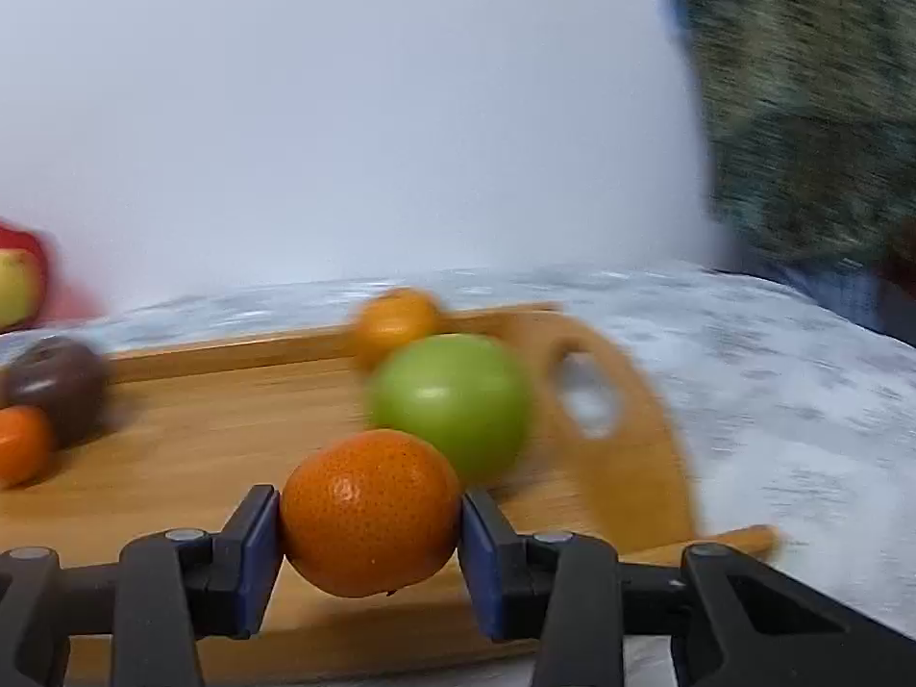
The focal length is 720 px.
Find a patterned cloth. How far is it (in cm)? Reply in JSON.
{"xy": [872, 68], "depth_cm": 59.0}
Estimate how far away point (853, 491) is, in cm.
23.1
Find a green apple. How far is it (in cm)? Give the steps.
Pixel: (456, 390)
Edges: (391, 355), (525, 441)
Span in pixels = sqrt((525 - 391)**2 + (441 - 355)**2) = 159 px
Real span ~ 5.5 cm
Depth = focal length * real span / span in pixels = 720 * 5.5 / 159 = 24.9 cm
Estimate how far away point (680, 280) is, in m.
0.570
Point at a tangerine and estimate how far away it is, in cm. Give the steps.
Pixel: (370, 507)
Edges: (283, 524), (460, 500)
Span in pixels = sqrt((460 - 283)**2 + (524 - 500)**2) = 179 px
Real span ~ 3.3 cm
Depth = focal length * real span / span in pixels = 720 * 3.3 / 179 = 13.3 cm
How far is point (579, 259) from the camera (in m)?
0.767
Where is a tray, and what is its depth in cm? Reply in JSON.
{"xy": [210, 420], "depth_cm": 35.0}
